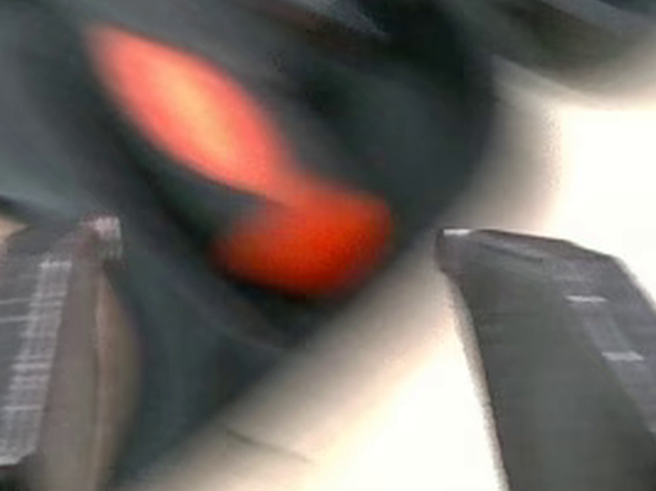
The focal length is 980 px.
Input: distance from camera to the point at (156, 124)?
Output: 6.0 inches
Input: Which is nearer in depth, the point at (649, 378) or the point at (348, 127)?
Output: the point at (649, 378)
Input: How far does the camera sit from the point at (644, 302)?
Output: 3.2 inches
